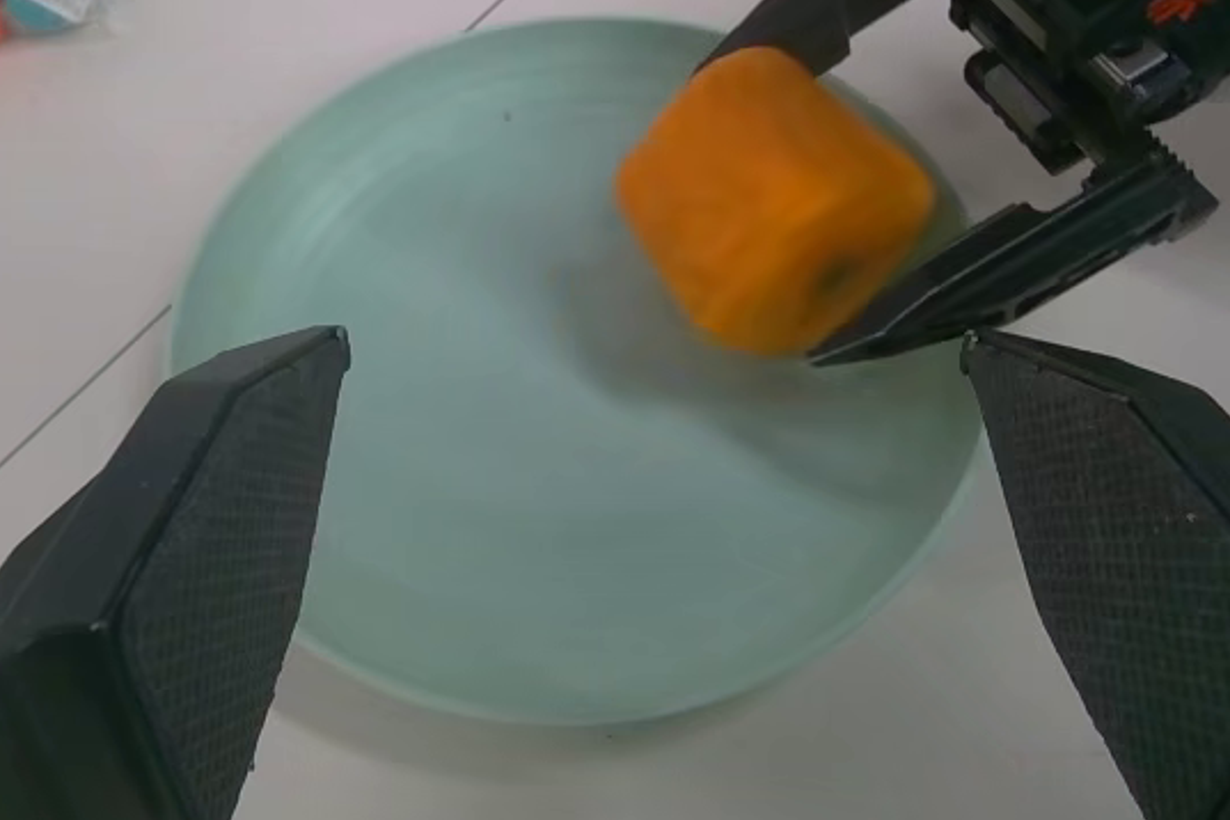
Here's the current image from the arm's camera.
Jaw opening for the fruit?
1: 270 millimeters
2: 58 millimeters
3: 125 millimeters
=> 2: 58 millimeters
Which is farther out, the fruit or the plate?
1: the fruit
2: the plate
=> 2: the plate
